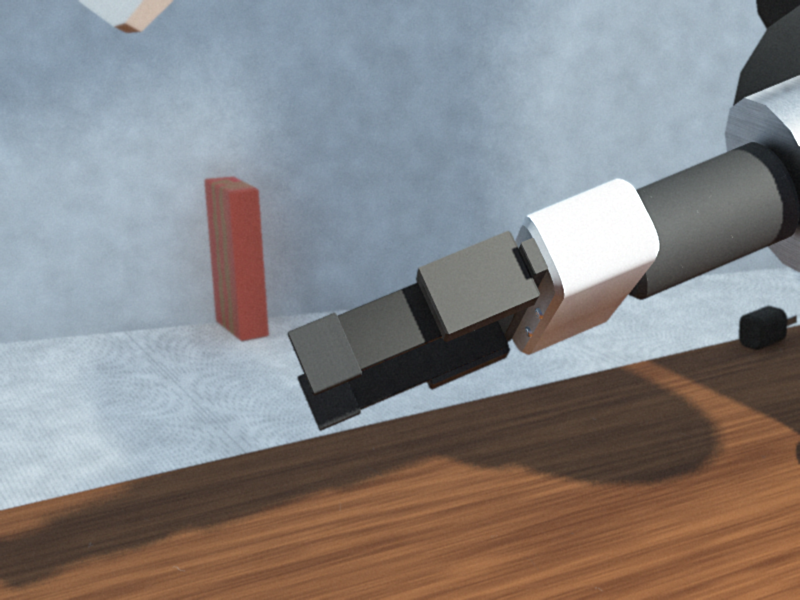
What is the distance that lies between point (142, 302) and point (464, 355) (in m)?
2.499

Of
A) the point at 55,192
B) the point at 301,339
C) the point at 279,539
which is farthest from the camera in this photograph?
the point at 55,192

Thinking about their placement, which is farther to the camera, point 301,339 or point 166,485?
point 166,485

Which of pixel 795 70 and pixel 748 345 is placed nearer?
pixel 795 70

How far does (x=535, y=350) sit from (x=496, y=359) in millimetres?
18

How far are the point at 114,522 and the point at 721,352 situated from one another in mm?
479

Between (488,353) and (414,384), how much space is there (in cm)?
3.7

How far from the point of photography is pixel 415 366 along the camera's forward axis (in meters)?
0.609

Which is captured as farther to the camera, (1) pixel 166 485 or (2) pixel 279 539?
(1) pixel 166 485

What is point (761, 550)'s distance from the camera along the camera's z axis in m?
0.720

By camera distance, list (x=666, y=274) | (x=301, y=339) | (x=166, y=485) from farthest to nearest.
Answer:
1. (x=166, y=485)
2. (x=666, y=274)
3. (x=301, y=339)

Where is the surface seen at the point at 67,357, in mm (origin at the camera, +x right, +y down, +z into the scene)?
(-719, 124, 2892)

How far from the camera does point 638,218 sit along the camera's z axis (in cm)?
51.7

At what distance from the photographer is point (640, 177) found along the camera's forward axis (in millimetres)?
3181

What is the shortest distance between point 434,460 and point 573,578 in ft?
0.549

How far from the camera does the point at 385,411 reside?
2.537 m

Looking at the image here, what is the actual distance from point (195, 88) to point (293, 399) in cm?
76.1

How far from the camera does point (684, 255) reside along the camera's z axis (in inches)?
22.17

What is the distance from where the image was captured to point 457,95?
303.5 centimetres

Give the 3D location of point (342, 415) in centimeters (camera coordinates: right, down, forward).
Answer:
(-2.6, 5.2, 60.1)

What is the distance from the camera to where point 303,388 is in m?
0.603

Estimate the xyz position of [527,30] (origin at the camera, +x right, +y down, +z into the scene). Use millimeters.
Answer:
(288, -609, 3023)

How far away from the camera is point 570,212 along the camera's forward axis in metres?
0.518
